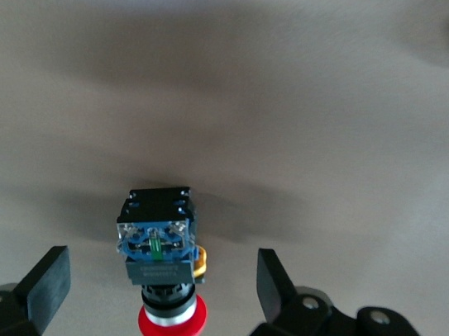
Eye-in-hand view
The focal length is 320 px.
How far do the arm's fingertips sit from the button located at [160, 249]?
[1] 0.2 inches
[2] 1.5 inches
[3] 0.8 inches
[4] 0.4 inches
3
